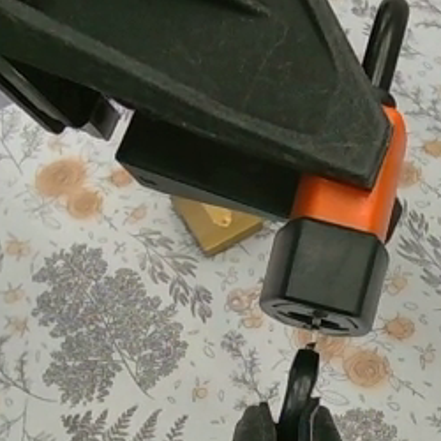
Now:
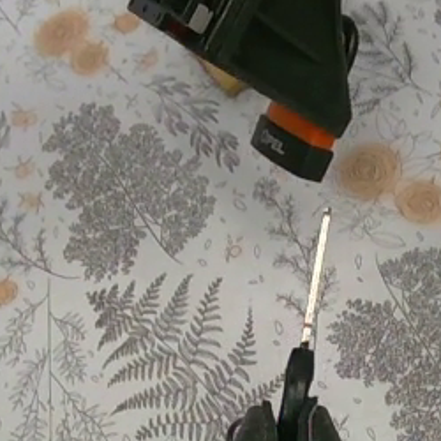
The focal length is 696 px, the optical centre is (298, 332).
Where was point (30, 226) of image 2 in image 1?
[14, 348]
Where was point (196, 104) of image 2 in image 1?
[177, 259]
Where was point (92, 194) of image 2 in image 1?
[75, 326]
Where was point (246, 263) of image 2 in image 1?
[210, 405]
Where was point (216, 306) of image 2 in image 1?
[180, 440]
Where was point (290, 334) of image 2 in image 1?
out of view
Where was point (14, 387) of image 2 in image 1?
out of view
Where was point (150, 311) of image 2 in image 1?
[120, 438]
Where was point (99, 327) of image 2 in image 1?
out of view
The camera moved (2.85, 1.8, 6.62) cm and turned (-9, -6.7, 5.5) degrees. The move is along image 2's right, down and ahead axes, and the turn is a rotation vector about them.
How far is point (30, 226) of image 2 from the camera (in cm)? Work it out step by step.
Match in image 1: (14, 348)
Lens distortion: small
Without the rotation = (14, 348) rotated by (9, 6.7, -5.5) degrees = (101, 262)
Parallax in x = 101 - 30 = 71 px
Pixels from centre = 101 - 298 = -197 px
Depth = (focal length * move right - pixels from centre * move ahead) / parallax = (696 * 2.85 - (-197) * 6.62) / 71 = (1983.6 - (-1304.14)) / 71 = 3287.74 / 71 = 46.3 cm
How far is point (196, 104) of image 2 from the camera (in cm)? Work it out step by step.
Match in image 1: (177, 259)
Lens distortion: small
Without the rotation = (177, 259) rotated by (9, 6.7, -5.5) degrees = (246, 156)
Parallax in y = 156 - 104 = 52 px
Pixels from centre = 156 - 332 = -176 px
Depth = (focal length * move down - pixels from centre * move ahead) / parallax = (696 * 1.8 - (-176) * 6.62) / 52 = (1252.8 - (-1165.12)) / 52 = 2417.92 / 52 = 46.5 cm
